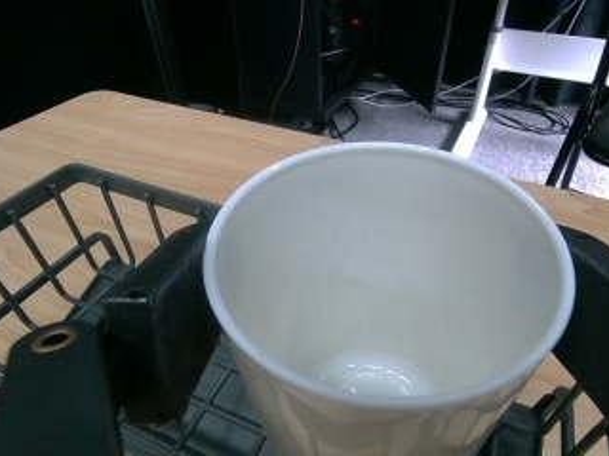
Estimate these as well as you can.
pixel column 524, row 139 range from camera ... 61.8 inches
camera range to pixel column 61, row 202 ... 7.8 inches
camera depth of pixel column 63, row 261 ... 8.3 inches
